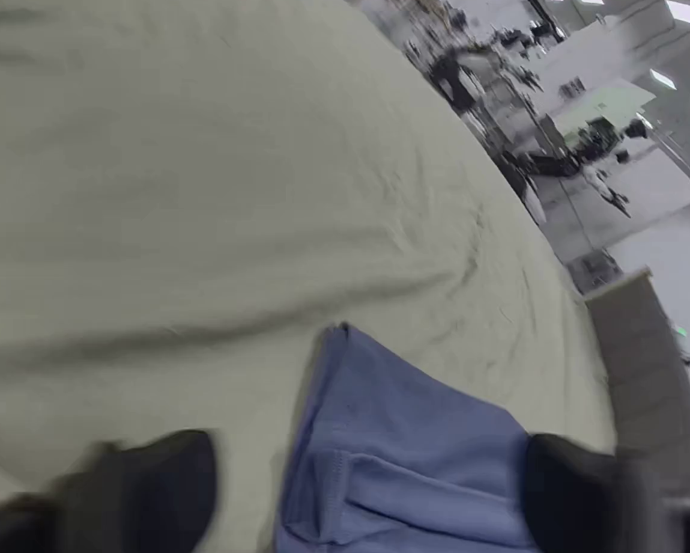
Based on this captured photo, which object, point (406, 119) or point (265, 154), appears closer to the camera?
point (265, 154)

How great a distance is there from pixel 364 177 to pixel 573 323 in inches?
36.72

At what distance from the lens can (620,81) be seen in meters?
2.977

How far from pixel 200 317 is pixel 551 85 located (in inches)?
260.23

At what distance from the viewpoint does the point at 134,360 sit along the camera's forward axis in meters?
0.132

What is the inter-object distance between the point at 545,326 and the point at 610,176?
341.4 centimetres

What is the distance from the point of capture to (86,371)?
114 millimetres

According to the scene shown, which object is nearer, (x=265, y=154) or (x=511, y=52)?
(x=265, y=154)

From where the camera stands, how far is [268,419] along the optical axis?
0.166m

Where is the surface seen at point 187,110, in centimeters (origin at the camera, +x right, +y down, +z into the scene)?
(-11.6, -11.9, 21.3)

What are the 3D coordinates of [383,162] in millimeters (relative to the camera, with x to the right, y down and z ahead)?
(45, -136, 391)

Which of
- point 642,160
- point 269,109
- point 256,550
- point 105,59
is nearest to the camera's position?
point 256,550

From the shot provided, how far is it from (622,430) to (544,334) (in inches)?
32.93

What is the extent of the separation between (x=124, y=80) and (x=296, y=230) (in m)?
0.170

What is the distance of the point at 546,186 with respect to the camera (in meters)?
3.549

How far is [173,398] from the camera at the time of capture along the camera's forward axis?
0.452 feet

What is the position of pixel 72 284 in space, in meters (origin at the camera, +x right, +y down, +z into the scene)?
(-0.121, 0.003, 0.121)

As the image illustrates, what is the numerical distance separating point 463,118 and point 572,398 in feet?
10.467

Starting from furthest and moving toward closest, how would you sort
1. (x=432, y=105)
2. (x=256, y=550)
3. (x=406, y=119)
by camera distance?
(x=432, y=105) → (x=406, y=119) → (x=256, y=550)

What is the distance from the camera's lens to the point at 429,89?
0.873 meters

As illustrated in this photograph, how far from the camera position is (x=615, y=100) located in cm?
283.7

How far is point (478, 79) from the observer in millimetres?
3603
